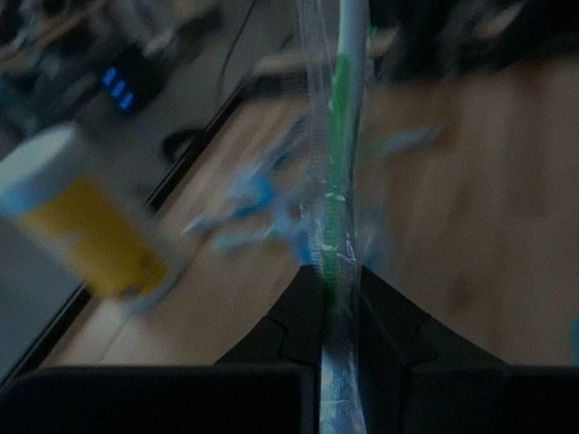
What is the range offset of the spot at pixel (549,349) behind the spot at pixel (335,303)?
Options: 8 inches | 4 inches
8 inches
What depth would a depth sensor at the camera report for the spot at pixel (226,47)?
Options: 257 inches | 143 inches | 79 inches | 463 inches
143 inches
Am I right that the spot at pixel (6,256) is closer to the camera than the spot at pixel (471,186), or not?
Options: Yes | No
No
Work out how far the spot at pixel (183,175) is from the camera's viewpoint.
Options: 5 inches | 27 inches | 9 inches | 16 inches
27 inches
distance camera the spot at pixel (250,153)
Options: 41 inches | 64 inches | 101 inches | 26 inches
26 inches
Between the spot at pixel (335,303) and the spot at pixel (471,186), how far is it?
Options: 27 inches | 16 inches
16 inches
